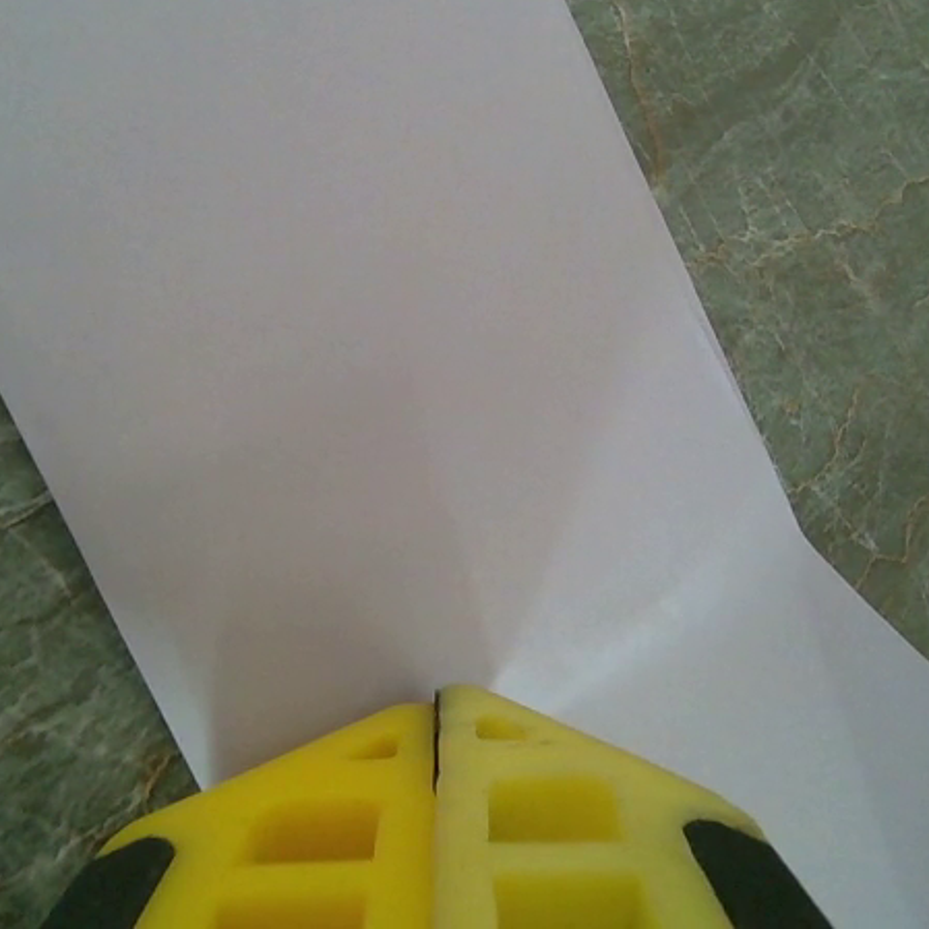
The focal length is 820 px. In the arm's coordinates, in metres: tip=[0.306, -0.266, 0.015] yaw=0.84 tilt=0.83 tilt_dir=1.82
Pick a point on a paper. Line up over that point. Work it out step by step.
Paper: pixel (292, 226)
Going straight down, the gripper lands at: (437, 732)
Offset right in the image ≈ -0.021 m
Offset up in the image ≈ 0.059 m
Image right, in the arm's axes = (cos(yaw), sin(yaw)) = (cos(0.84), sin(0.84)) = (0.667, 0.745)
Image up, in the arm's axes = (-sin(yaw), cos(yaw)) = (-0.745, 0.667)
Move = offset right × image right + offset up × image up = -0.021 × (0.667, 0.745) + 0.059 × (-0.745, 0.667) = (-0.058, 0.024) m
Target = tip + move = (0.306, -0.266) + (-0.058, 0.024) = (0.248, -0.242) m
Length of the move = √((-0.058)² + 0.024²) = 0.063 m
Lined up before moving (within 0.02 m)? 0.063 ≥ 0.02, so no
